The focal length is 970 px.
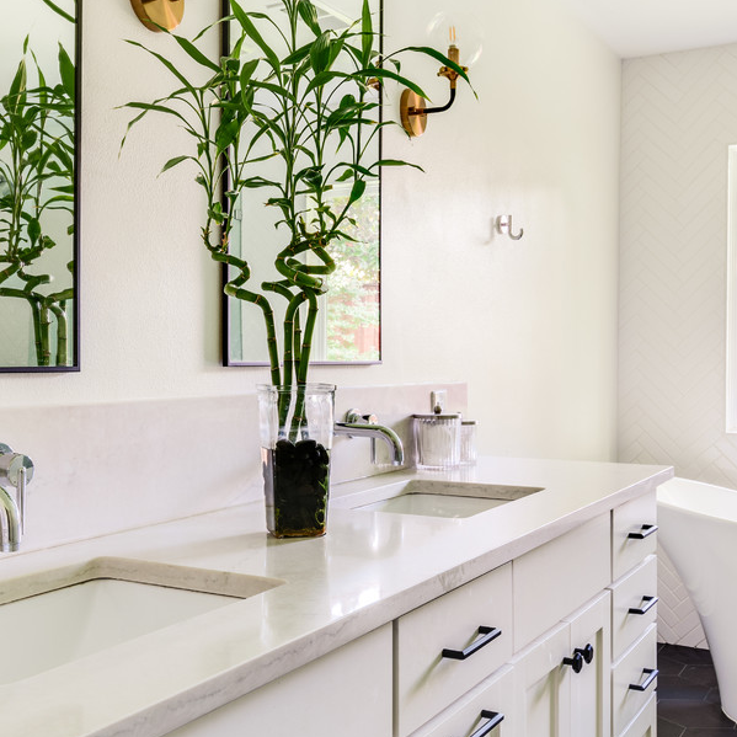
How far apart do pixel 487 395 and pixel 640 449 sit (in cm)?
152

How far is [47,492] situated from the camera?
135 centimetres

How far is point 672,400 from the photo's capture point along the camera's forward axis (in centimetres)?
408

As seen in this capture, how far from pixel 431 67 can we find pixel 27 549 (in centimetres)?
173

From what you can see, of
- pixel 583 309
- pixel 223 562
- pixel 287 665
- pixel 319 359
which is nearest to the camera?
pixel 287 665

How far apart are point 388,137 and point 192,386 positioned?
0.93 meters

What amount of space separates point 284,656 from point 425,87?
1905 millimetres

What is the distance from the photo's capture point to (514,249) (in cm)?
308

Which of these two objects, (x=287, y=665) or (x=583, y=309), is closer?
(x=287, y=665)

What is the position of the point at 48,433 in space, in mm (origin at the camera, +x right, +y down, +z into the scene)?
(-456, 93, 1359)

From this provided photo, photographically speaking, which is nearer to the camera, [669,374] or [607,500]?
[607,500]

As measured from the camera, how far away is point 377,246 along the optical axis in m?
2.29

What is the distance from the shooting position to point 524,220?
3.16 metres

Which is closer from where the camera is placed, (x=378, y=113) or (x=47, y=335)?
(x=47, y=335)

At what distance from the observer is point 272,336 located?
1502mm

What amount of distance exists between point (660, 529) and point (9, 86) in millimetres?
2501

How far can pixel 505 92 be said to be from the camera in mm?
2989

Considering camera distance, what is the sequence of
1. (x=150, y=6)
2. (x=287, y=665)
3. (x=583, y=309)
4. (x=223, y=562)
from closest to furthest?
(x=287, y=665) < (x=223, y=562) < (x=150, y=6) < (x=583, y=309)

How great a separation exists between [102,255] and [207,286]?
0.27 m

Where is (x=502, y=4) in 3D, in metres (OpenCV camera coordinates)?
(0.41, -1.12, 2.98)

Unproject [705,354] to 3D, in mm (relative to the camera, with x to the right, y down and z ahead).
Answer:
(1383, -56, 4022)

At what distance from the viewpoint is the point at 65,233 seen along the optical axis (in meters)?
1.43

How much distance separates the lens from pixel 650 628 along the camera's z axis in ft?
7.36
